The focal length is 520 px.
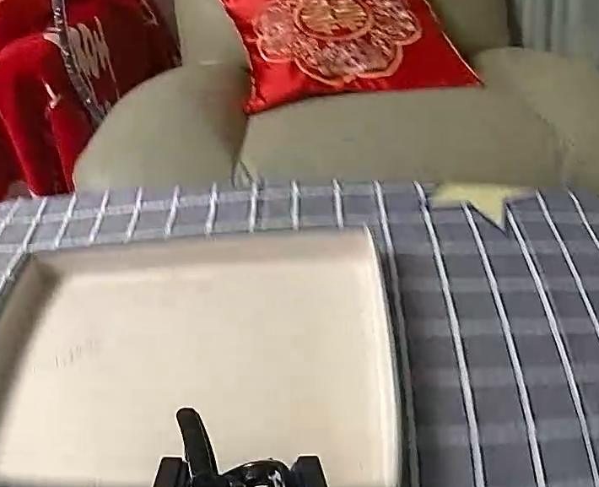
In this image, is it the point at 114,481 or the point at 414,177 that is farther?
the point at 414,177

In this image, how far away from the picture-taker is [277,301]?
0.381m

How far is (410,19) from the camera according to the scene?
2.995ft

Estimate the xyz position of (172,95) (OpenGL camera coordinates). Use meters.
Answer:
(-0.209, 0.260, -0.853)

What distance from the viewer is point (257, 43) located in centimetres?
94.1

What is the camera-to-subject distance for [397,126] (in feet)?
2.500

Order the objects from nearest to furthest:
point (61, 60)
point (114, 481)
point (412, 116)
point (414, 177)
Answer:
point (114, 481), point (414, 177), point (412, 116), point (61, 60)

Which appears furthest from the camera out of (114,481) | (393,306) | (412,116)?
(412,116)

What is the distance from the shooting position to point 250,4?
98.8 centimetres

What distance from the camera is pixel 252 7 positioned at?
0.982 m

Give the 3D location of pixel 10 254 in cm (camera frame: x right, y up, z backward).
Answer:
(-28.8, -0.1, -46.6)

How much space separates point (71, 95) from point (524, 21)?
1.047 metres

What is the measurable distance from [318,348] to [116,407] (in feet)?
0.465

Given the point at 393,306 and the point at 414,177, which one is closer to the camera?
the point at 393,306

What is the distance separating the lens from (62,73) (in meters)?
0.856

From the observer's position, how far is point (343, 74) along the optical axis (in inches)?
33.92

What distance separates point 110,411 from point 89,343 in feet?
0.228

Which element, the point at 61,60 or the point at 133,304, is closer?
the point at 133,304

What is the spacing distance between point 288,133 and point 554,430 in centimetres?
60.9

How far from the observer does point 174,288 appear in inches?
15.79

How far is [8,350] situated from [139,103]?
1.924 ft

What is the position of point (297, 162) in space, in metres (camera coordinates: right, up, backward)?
(-0.002, 0.115, -0.732)

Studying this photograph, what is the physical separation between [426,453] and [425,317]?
0.108m
